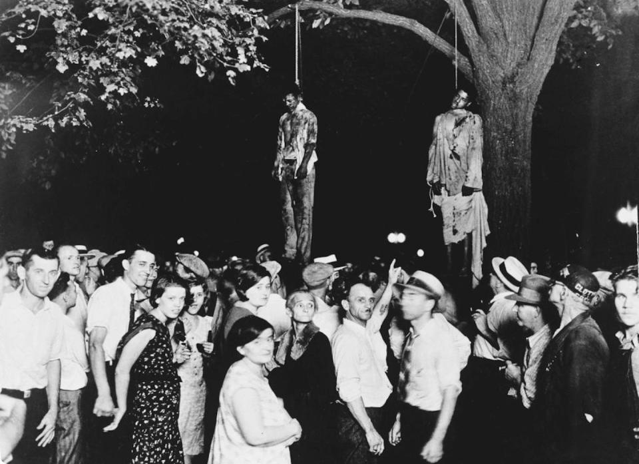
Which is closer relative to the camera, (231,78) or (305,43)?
(231,78)

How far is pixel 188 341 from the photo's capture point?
588cm

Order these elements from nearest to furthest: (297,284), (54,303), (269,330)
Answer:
(269,330)
(54,303)
(297,284)

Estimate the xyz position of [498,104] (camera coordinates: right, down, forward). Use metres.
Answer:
(2.38, -1.70, 9.38)

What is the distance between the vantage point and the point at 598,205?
52.9ft

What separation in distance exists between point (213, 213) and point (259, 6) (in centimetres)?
552

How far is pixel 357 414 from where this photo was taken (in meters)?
5.00

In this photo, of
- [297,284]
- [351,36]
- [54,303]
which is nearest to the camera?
[54,303]

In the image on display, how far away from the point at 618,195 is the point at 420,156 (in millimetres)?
4393

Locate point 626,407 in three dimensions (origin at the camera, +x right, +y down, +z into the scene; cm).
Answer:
(207, 118, 476)

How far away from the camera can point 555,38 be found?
944cm

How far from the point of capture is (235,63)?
12.3 metres

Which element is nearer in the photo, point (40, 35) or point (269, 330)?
point (269, 330)

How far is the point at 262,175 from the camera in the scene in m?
16.1

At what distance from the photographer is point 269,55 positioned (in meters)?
14.8

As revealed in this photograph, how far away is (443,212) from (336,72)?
6.82 m

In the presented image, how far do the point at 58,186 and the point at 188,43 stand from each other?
7.78m

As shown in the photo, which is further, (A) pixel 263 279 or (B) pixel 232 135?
(B) pixel 232 135

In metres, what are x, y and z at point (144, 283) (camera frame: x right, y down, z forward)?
(-1.50, 0.45, 6.04)

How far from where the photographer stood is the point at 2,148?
9.86 meters

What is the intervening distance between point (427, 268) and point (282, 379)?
5.28 meters

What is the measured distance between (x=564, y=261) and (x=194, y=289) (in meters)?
11.9

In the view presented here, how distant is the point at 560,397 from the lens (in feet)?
15.9
